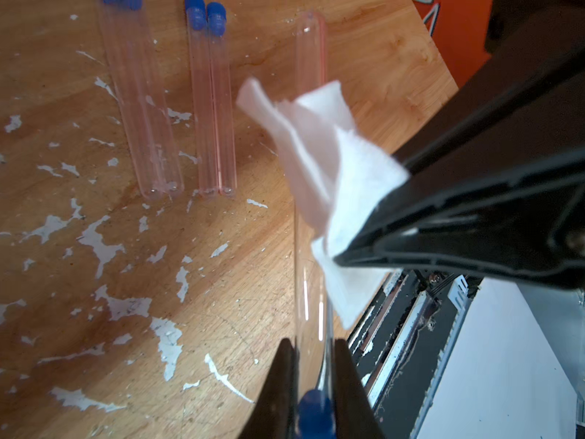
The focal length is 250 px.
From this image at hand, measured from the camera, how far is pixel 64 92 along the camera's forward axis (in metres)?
0.17

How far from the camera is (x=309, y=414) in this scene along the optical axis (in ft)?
0.24

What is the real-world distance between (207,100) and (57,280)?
153 mm

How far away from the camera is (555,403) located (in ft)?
1.29

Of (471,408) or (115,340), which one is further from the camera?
(471,408)

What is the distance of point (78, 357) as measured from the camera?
0.16 meters

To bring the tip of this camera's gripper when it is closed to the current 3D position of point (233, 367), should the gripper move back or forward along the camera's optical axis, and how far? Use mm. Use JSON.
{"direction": "forward", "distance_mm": 94}

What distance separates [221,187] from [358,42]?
0.866ft

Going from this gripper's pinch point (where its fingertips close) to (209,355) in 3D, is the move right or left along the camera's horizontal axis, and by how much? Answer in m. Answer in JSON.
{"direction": "left", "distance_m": 0.069}

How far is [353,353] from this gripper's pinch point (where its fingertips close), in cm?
16.8

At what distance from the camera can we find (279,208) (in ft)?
0.74

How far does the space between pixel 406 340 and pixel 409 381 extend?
0.124 ft

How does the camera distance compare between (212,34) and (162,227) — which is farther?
(212,34)

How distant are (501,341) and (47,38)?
1.914 feet

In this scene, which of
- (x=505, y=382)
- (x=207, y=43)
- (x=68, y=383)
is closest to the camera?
(x=68, y=383)

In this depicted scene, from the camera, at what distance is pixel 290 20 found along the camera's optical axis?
0.879 ft

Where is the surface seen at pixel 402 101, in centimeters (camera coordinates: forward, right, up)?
(33.4, 15.8, 15.8)

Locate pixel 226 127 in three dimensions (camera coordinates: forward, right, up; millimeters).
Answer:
(217, -56, 74)

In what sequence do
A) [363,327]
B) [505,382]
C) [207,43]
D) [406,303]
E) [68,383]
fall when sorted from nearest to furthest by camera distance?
[68,383] < [207,43] < [363,327] < [406,303] < [505,382]

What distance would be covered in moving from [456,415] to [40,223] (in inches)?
16.71

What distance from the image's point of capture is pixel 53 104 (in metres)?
0.17

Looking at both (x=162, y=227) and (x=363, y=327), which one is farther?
(x=363, y=327)

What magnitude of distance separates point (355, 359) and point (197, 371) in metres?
0.14

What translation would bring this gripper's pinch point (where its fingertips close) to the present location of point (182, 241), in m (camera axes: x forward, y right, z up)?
(0.093, -0.089, 0.033)

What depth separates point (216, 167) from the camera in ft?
0.68

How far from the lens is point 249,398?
19.2cm

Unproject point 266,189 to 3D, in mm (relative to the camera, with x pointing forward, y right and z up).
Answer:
(224, -22, 26)
